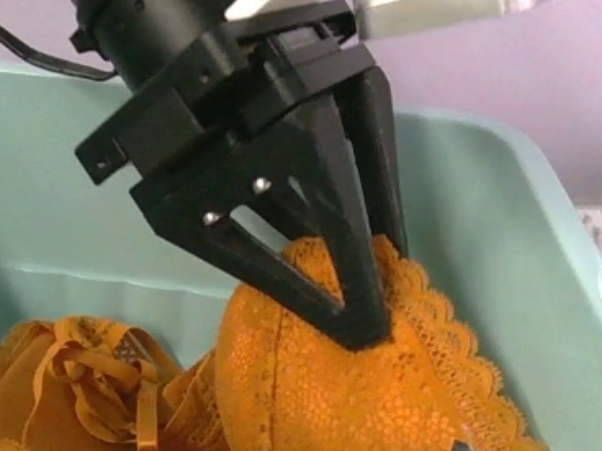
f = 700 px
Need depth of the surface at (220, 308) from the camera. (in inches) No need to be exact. Its depth is about 14 in.
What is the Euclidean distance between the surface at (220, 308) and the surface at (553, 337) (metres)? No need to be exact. Around 0.17 m.
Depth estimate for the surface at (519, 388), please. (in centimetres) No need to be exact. About 25 cm.
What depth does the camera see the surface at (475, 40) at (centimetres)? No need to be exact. Somewhere near 48 cm.
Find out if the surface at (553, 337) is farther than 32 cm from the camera no
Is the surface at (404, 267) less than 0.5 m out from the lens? yes
